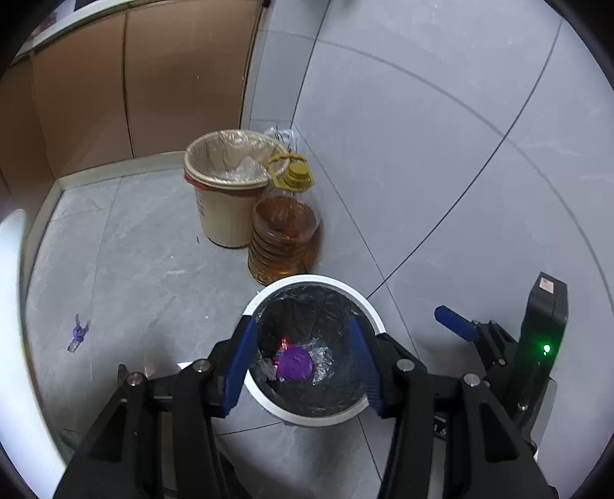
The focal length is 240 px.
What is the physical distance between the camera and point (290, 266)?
599mm

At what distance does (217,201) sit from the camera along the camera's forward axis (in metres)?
0.526

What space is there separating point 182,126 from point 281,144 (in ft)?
1.442

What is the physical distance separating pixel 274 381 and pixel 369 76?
63.7 centimetres

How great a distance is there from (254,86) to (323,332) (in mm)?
689

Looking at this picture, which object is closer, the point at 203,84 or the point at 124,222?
the point at 203,84

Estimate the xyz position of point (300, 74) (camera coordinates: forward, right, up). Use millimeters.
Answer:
(538, -9, 542)

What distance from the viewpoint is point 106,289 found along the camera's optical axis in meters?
0.512

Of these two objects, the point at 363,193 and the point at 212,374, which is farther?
the point at 363,193

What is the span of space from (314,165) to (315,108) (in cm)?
15.8

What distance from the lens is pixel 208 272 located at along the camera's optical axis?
641mm

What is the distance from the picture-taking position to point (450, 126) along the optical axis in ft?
0.709

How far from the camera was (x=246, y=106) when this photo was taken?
0.690m

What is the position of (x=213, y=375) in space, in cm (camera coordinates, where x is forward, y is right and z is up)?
(7.6, -3.4, -4.4)

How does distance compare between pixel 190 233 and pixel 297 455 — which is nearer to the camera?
pixel 297 455

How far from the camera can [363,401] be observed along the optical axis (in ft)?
0.977

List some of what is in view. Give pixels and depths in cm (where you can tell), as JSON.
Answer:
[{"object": "white-rimmed trash bin", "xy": [370, 309], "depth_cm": 39.0}, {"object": "beige bin", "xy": [226, 199], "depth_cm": 51.5}, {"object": "crumpled white tissue", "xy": [264, 368]}, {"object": "small purple scrap", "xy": [77, 332]}, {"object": "purple cup lid", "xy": [295, 364], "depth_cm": 48.5}, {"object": "large oil bottle", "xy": [284, 238], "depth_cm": 50.2}]

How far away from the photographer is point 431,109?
23.4cm
